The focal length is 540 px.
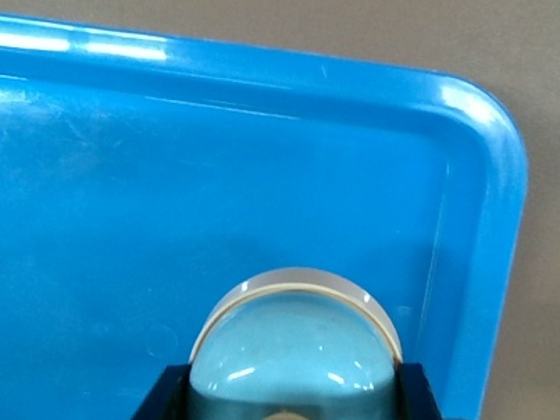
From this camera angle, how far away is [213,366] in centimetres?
13.7

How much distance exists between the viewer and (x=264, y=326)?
0.447 ft

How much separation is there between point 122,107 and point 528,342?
20.1 cm

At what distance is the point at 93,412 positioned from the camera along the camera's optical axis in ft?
0.876

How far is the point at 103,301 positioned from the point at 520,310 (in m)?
0.185

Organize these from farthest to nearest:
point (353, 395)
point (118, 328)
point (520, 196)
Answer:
point (118, 328) > point (520, 196) > point (353, 395)

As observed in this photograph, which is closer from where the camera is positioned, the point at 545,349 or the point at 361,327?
the point at 361,327

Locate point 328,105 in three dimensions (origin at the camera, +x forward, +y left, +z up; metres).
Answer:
(0.201, -0.019, 0.040)

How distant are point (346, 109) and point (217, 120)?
0.058 m

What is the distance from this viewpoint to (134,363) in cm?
25.8

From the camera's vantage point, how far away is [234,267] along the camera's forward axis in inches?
9.43

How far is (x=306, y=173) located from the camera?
0.225 metres

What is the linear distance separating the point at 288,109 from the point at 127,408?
16.0 cm

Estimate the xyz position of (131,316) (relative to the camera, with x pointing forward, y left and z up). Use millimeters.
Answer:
(254, 67, -48)

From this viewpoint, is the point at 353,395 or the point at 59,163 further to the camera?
the point at 59,163

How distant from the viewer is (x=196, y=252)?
0.793 feet

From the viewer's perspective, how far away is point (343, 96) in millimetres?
189

